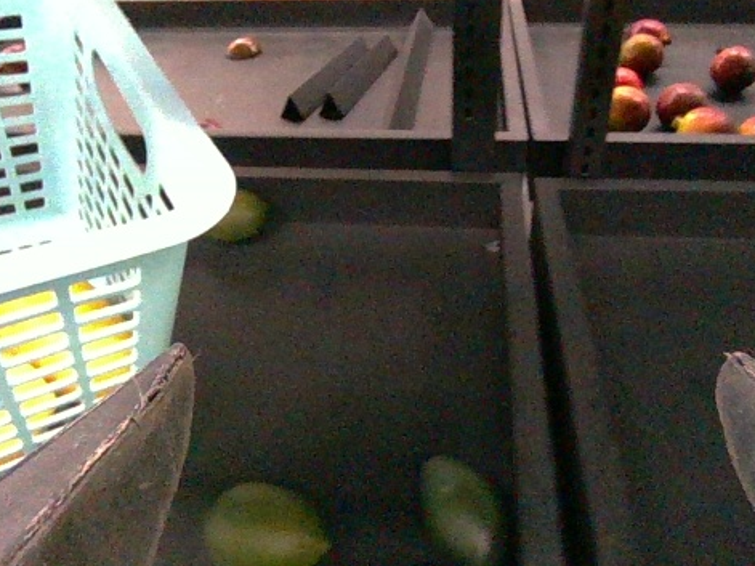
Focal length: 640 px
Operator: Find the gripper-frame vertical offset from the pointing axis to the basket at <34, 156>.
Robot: Down by 110 millimeters.
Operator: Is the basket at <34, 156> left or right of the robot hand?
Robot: Left.
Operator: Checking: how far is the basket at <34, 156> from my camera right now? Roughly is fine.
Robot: Approximately 448 millimeters.
